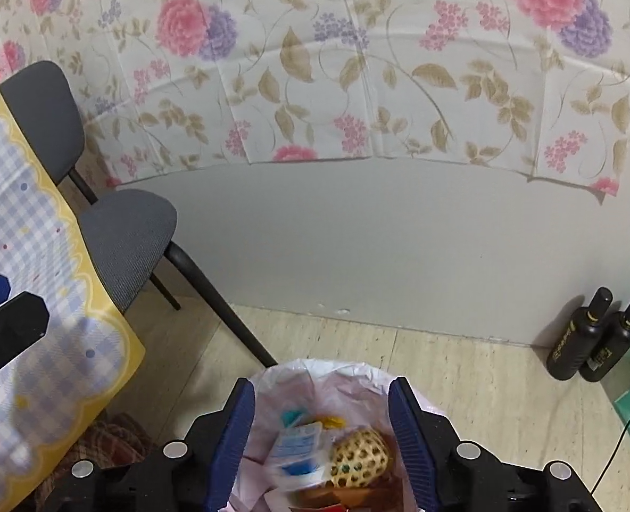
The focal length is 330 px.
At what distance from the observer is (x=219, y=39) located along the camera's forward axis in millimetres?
403

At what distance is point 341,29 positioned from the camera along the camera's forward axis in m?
0.355

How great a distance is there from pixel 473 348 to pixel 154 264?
0.649m

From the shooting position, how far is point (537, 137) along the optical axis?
1.152ft

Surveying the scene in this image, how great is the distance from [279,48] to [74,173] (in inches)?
17.35

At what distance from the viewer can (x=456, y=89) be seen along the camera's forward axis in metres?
0.360

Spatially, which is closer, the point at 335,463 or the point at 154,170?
the point at 335,463

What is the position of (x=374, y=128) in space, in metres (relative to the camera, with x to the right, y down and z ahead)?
(0.084, -0.185, 0.441)

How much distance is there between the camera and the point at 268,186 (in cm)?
57.6

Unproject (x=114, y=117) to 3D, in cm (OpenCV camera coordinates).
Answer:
(-42.1, -31.2, 56.0)

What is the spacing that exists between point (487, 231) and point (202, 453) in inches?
20.51

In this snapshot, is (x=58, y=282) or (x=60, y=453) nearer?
(x=60, y=453)

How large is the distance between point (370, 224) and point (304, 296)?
10.73 inches

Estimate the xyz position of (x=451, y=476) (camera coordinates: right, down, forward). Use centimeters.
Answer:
(3.3, 5.2, 6.1)

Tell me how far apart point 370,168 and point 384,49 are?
0.189m

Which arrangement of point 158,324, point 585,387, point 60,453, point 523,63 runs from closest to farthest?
point 60,453 → point 523,63 → point 585,387 → point 158,324

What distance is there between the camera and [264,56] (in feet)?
1.351

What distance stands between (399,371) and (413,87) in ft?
1.785

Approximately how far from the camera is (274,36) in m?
0.386

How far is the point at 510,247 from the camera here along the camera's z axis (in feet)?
1.577

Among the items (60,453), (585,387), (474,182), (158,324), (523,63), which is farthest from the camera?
(158,324)

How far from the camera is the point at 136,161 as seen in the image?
24.83 inches

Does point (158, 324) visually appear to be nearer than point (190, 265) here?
No
